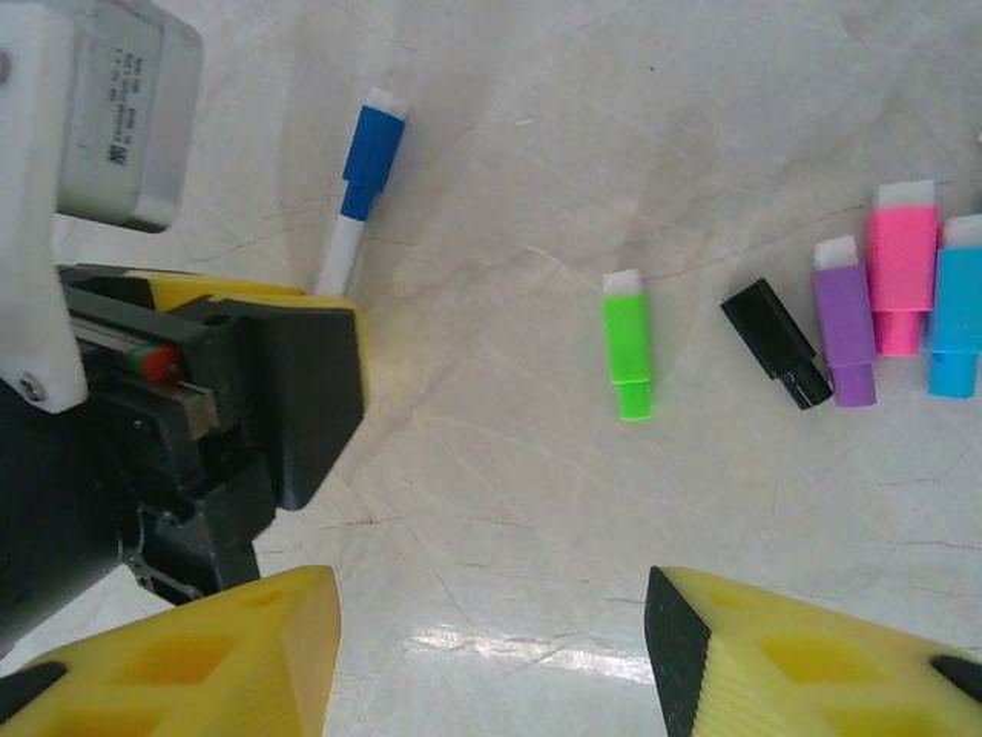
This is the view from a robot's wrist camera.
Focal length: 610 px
1. What's the z-distance of the purple cap at column 844, row 321 from the camera, in centimetres?
14.5
2. Distance the end effector must still advance to draw level with the pink cap at column 904, row 244, in centimetres?
7.1
3. Left of the end effector or right of it, where's the purple cap at column 844, row 321?
right
4. Within 3 cm, is the end effector aimed at the black cap at column 778, row 343?
nope
5. Determine whether the light blue cap at column 955, row 304 is within 20 cm of the end-effector fingertips.
yep
6. The green cap at column 628, row 358: how do the jaws need to move on all three axes to get there, in centimetres?
3.8 right, 0.2 up, 8.3 forward
